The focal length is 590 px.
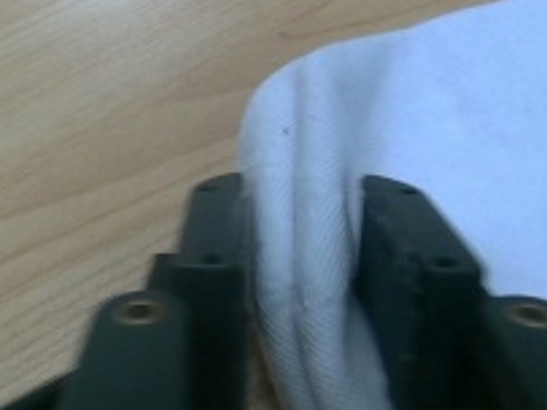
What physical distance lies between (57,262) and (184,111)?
0.044 meters

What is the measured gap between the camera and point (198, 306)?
7.7cm

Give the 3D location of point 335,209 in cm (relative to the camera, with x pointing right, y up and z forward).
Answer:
(1.0, -0.1, 9.4)

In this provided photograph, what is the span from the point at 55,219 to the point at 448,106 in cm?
8.5

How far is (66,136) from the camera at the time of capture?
13.4cm

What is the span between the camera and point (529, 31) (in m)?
0.131

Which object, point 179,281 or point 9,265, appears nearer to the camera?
point 179,281

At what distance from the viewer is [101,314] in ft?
0.238

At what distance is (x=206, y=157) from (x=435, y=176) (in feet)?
0.163

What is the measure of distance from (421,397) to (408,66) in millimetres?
71

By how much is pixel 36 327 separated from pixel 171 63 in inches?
2.71

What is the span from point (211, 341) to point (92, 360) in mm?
18

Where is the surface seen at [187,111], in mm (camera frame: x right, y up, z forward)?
(-20, 21, 136)

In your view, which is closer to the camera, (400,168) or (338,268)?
(338,268)

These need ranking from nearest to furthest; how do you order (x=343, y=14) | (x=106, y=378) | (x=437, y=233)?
(x=106, y=378) < (x=437, y=233) < (x=343, y=14)

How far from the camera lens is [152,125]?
0.442ft

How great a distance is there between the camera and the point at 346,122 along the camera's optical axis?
107mm

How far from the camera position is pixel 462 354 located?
0.077 metres

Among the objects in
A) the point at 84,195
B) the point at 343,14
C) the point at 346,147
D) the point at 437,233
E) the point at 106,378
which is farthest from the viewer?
the point at 343,14

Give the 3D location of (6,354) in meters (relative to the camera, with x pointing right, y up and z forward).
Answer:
(-0.052, -0.029, 0.111)

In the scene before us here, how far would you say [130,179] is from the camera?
5.05 inches

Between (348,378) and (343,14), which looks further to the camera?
(343,14)

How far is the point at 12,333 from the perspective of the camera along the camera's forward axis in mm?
113
